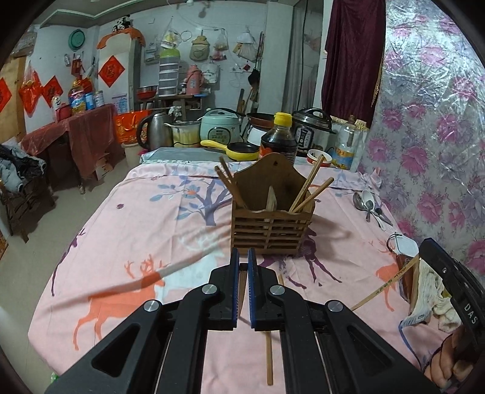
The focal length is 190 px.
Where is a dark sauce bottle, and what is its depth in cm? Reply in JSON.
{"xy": [279, 139], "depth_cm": 33.3}
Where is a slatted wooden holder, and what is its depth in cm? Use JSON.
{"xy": [271, 227], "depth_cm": 33.8}
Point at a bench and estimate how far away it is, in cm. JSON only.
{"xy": [145, 230], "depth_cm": 40.0}
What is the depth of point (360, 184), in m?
0.695
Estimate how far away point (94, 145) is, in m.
1.299
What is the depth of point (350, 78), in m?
0.735
